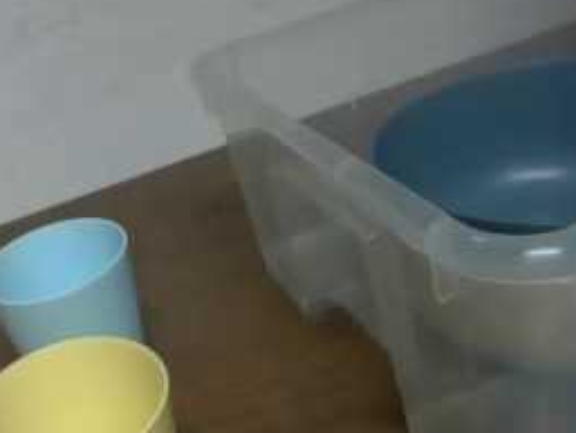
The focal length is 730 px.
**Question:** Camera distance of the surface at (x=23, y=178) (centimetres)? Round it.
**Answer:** Around 58 cm.

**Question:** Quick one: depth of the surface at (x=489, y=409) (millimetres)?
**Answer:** Around 267 mm.

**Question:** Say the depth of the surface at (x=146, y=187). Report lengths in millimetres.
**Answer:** Around 606 mm.

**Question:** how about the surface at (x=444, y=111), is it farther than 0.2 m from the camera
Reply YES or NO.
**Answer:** YES.

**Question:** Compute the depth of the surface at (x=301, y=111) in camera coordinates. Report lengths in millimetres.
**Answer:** Around 434 mm.

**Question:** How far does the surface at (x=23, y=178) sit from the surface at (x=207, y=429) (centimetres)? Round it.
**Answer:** Around 33 cm.

